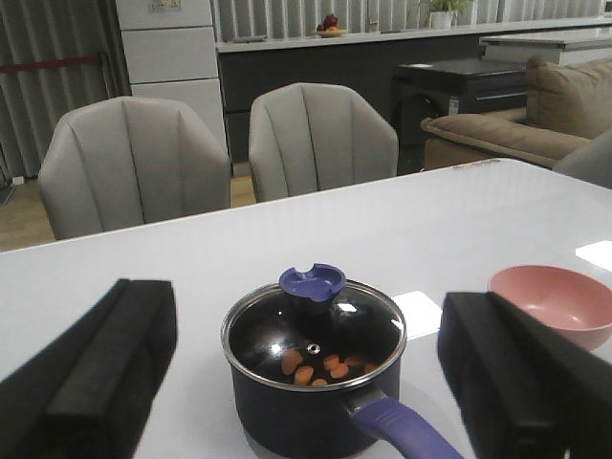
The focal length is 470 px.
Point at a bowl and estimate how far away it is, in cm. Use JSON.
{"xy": [570, 301], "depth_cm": 55.2}
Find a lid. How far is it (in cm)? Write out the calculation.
Position in the image: (288, 346)
Endpoints: (223, 343), (404, 329)
Size in the image = sqrt((404 - 223)^2 + (343 - 329)^2) = 182 px
Actual size: about 16.5 cm
Depth = focal length * actual size / size in the image = 470 * 16.5 / 182 = 42.6 cm
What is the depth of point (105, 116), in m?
1.28
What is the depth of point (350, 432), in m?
0.38
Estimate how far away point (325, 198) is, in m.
0.98
